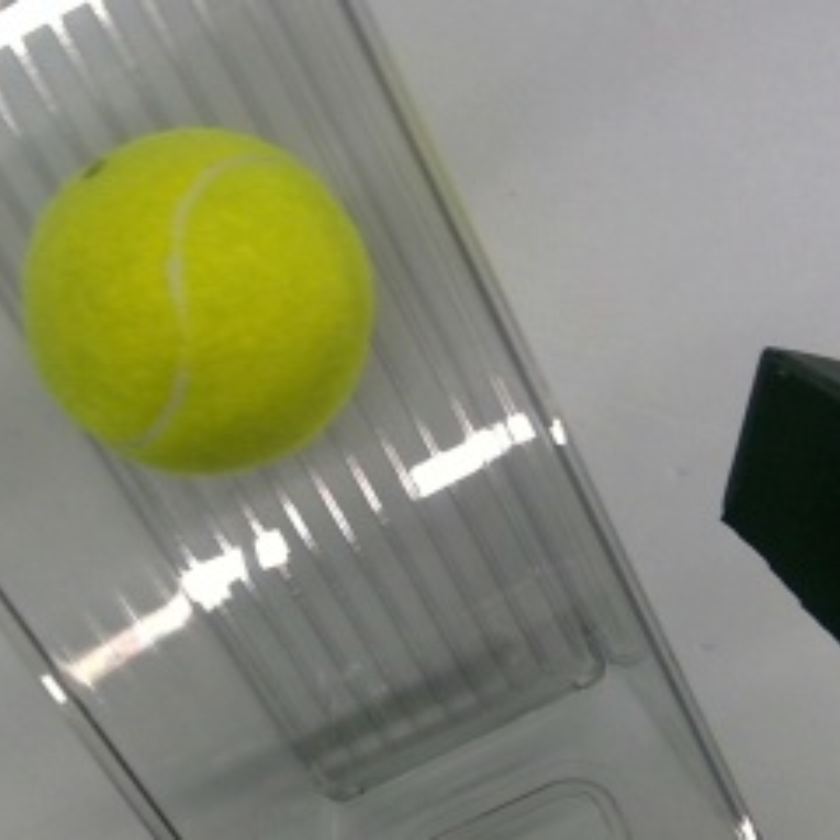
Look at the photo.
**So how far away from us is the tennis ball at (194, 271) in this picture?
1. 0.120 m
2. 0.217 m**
1. 0.120 m

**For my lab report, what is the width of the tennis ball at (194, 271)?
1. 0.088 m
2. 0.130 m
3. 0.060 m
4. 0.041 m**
3. 0.060 m

